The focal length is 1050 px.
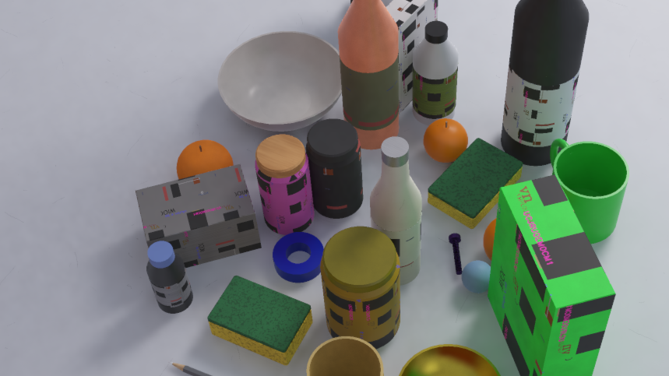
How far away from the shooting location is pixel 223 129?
1479 millimetres

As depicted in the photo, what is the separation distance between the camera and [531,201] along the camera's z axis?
110.2 cm

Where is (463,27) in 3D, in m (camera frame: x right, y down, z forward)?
(0.195, -0.241, 1.580)

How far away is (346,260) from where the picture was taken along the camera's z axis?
116.0 cm

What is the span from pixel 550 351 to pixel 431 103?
0.45m

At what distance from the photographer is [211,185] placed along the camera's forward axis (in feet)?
4.33

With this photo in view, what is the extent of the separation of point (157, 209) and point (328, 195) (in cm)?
21.3

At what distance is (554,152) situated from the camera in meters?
1.36

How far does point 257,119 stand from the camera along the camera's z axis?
147.6cm

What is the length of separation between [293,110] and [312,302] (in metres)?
0.32

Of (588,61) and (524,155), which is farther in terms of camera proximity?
(588,61)

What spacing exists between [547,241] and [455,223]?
0.29m

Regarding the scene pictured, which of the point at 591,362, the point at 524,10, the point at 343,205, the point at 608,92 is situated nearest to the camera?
the point at 591,362

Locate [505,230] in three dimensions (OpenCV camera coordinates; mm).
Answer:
(185, 45, 1132)

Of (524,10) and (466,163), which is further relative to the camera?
(466,163)

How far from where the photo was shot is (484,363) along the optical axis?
47.52 inches

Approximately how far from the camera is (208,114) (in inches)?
58.98
